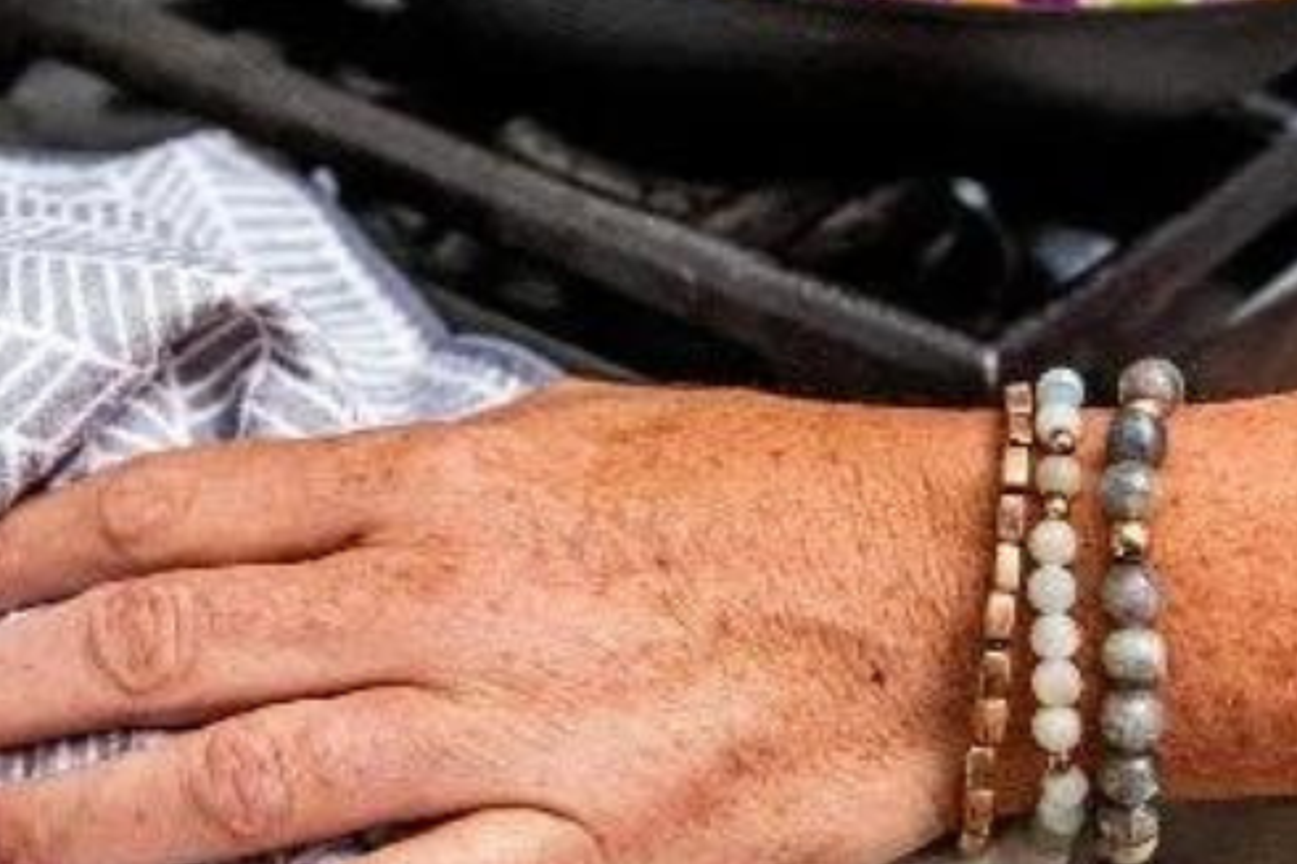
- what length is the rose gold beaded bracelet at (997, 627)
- roughly 77 mm
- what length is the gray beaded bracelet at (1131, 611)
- roughly 81 mm
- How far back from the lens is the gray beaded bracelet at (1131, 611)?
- roughly 701 mm
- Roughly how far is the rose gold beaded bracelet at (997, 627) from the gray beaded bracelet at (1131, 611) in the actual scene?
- roughly 22 mm
